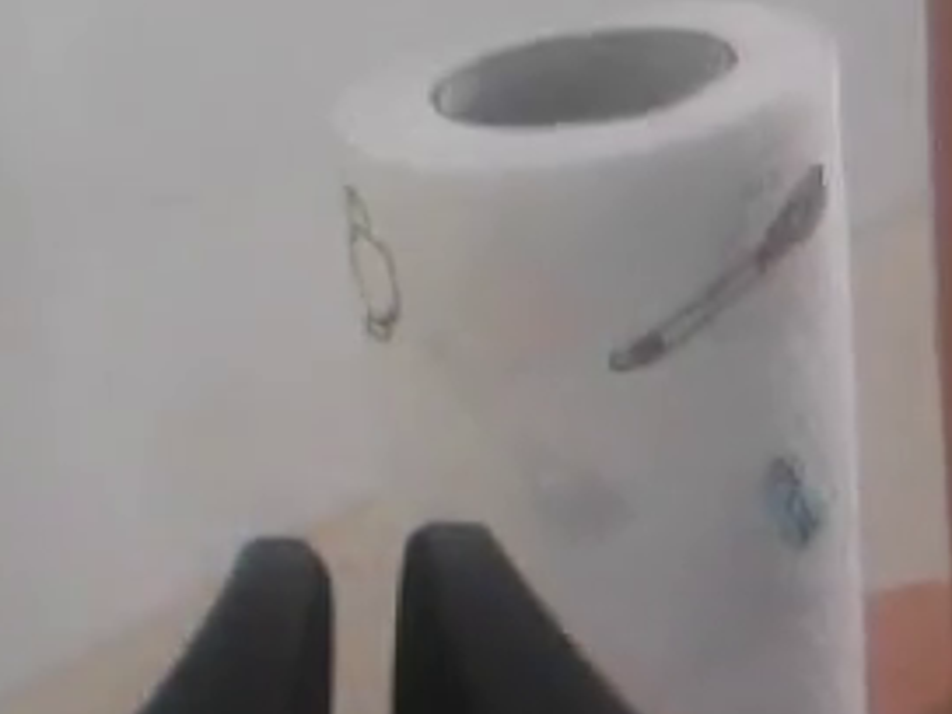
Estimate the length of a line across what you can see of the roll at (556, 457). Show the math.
True size: about 7.5 cm
Edge pixels: (378, 465), (857, 444)
Size in the image = sqrt((857 - 378)^2 + (465 - 444)^2) = 479 px
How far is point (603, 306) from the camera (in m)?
0.238
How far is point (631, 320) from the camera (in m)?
0.239
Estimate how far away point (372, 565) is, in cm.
60.4
